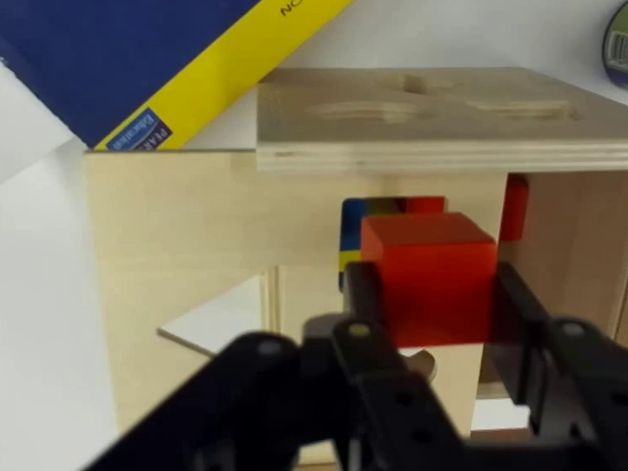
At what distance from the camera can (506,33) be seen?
1.014 feet

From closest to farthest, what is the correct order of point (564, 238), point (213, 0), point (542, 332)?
1. point (542, 332)
2. point (213, 0)
3. point (564, 238)

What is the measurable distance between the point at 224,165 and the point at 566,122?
4.56 inches

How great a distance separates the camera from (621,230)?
225 mm

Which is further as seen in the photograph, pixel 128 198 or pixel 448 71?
pixel 448 71

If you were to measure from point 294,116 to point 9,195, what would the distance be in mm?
191

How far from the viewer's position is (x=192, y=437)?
9.5 centimetres

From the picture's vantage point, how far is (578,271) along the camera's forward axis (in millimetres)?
256

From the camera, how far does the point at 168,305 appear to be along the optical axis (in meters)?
0.21

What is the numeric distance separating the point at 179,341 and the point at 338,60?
0.17 meters

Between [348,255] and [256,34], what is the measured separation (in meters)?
0.10

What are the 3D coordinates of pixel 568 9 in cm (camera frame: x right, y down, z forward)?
(12.8, -11.3, 30.7)

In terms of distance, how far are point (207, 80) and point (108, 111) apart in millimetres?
43

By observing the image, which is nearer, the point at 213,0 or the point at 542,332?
the point at 542,332

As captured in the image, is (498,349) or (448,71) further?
(448,71)

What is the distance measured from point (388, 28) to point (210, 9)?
0.10 m

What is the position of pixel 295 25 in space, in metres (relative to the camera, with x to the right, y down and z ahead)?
(-0.008, -0.086, 0.253)

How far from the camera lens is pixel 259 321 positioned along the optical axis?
221mm

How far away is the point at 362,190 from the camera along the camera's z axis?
19.5 cm

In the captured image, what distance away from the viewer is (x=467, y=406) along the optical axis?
23.2 cm

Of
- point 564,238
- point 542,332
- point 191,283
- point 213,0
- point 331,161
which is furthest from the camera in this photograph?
point 564,238

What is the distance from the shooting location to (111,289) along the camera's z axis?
0.670 ft

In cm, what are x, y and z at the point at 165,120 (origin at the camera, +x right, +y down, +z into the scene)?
(-6.3, -4.9, 26.0)
